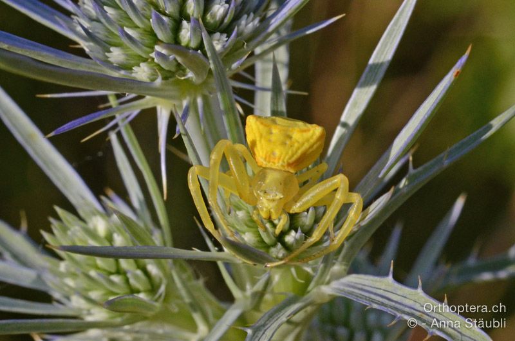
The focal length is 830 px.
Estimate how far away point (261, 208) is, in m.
0.069
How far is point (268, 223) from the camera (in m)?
0.071
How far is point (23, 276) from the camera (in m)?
0.082
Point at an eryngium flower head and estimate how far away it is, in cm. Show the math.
Pixel: (101, 271)
Opposite edges: (42, 231), (158, 307)
Size in the image = √((158 − 42)² + (307 − 231)²) = 139 px
Physical size ≈ 1.3 cm
Distance = focal length × physical size / size in the image = 830 × 1.3 / 139 = 7.8 cm
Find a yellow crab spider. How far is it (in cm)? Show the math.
Pixel: (277, 181)
Opposite edges: (194, 165), (360, 210)
Size in the image = √((360 − 194)² + (210 − 165)²) = 172 px
Physical size ≈ 1.4 cm
Distance = focal length × physical size / size in the image = 830 × 1.4 / 172 = 6.8 cm
